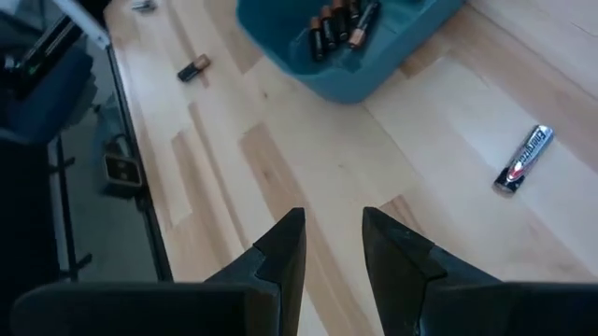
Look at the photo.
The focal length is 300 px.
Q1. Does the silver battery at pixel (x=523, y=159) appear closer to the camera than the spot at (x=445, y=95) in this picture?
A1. yes

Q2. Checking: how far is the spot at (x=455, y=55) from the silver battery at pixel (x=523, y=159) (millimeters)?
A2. 106 mm

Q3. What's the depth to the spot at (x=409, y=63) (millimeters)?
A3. 272 mm

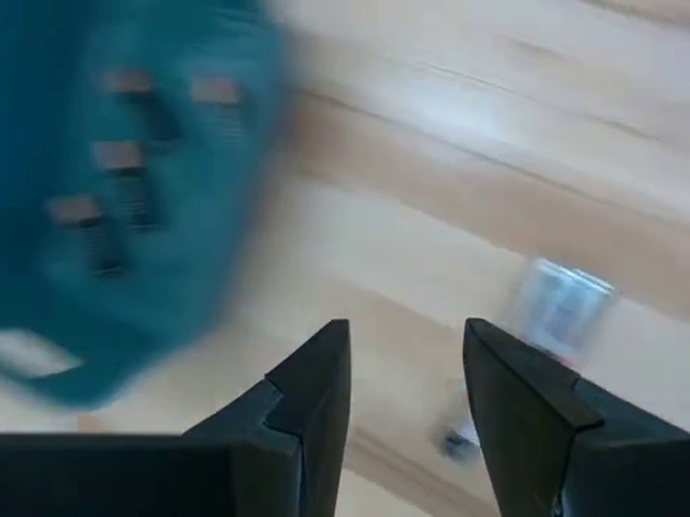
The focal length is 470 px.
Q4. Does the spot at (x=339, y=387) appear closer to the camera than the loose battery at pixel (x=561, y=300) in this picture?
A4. yes

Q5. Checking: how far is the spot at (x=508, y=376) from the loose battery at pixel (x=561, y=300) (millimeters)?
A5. 144 mm

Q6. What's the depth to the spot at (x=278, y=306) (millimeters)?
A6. 248 mm

